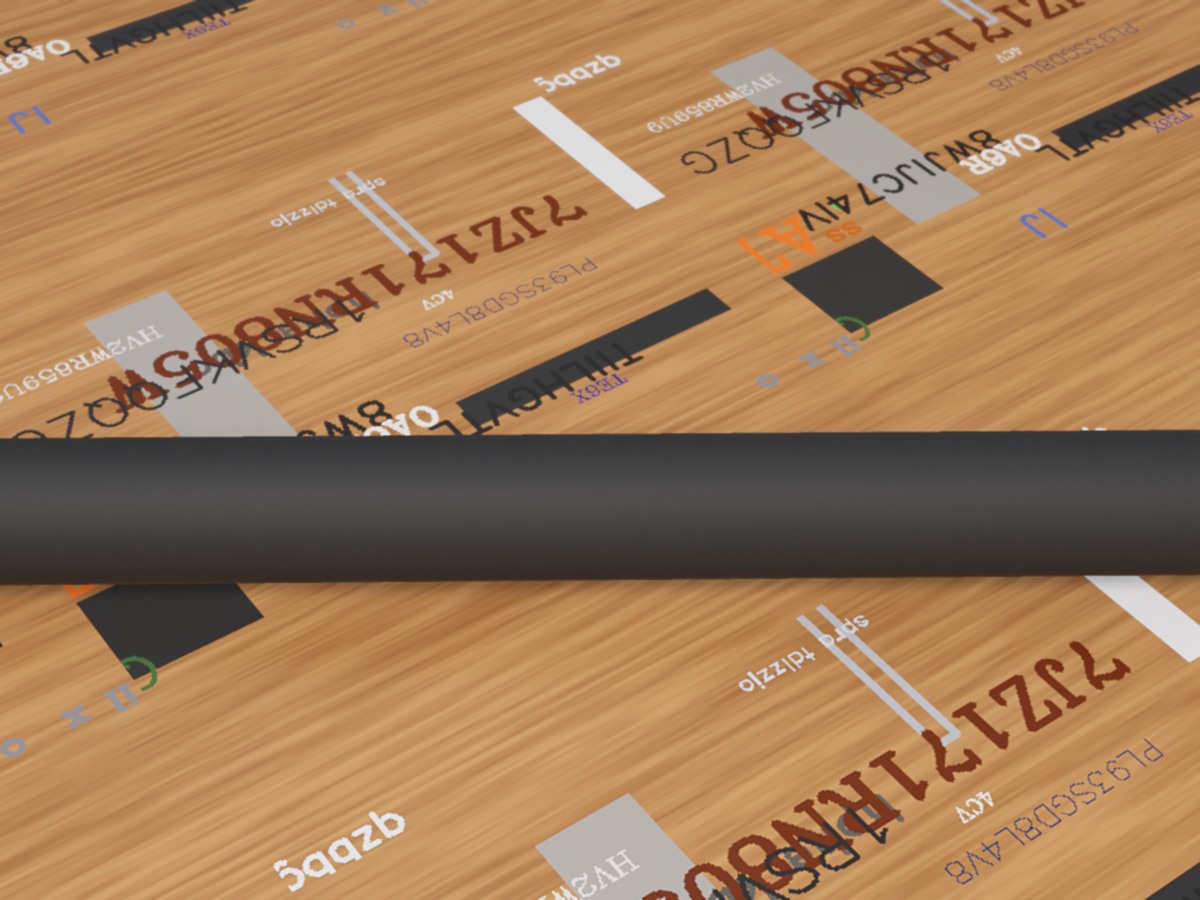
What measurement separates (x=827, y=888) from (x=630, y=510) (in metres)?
0.070

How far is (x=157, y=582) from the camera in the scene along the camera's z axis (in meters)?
0.372

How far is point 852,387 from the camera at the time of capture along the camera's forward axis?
41.9 centimetres

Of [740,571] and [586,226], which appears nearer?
[740,571]

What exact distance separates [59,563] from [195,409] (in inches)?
2.24

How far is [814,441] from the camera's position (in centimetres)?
37.0

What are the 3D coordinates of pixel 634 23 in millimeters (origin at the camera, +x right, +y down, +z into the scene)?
(8, -99, 514)

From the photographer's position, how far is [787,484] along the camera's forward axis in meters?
0.365

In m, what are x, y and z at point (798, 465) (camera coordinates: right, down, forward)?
(0.033, 0.003, 0.366)

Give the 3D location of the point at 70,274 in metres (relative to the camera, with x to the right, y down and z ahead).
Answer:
(-0.106, -0.035, 0.443)

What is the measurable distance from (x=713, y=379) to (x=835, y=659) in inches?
2.89

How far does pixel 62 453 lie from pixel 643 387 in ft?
0.365

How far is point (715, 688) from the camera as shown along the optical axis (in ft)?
1.192

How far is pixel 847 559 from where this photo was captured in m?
0.368

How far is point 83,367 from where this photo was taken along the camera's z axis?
42.2 centimetres

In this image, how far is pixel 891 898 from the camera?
1.092ft

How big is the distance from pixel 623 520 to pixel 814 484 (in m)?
0.032

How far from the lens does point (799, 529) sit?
364 mm

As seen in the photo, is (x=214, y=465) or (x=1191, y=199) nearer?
(x=214, y=465)

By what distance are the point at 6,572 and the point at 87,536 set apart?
0.016 m

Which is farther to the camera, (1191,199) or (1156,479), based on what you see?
(1191,199)
